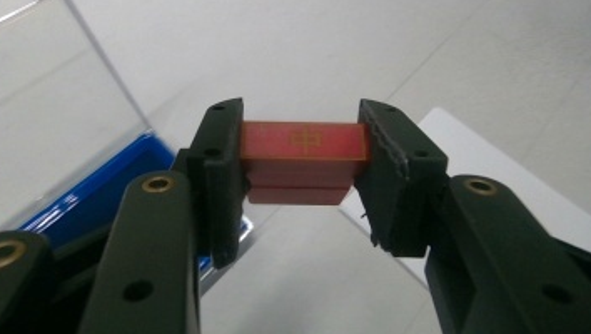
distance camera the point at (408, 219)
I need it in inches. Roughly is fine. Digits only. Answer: 3
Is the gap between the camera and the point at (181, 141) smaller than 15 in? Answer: Yes
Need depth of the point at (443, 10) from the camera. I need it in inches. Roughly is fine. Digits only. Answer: 12
